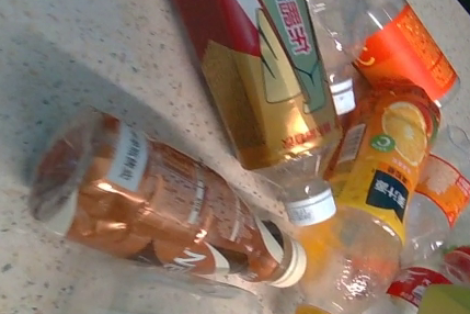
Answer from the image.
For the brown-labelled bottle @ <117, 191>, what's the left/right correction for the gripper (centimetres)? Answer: left: 3.4 cm
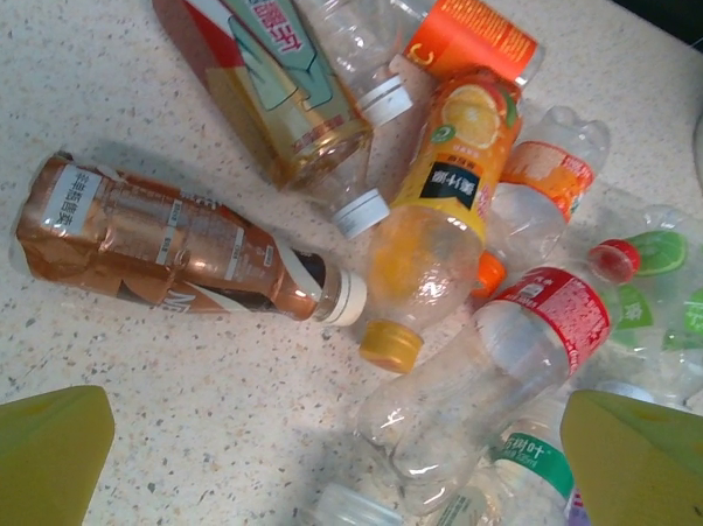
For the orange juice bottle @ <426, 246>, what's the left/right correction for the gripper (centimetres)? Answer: right: 4.8 cm
